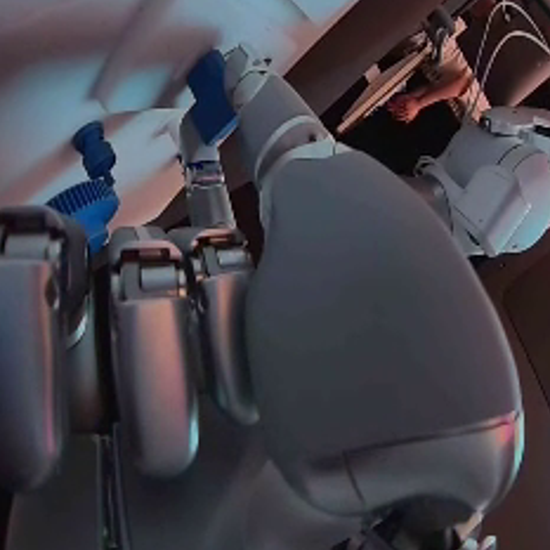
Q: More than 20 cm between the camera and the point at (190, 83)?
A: No.
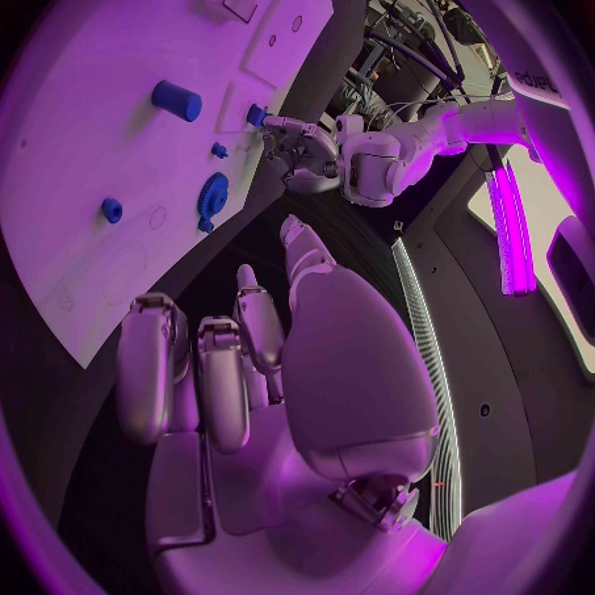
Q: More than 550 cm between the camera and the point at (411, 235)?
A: No.
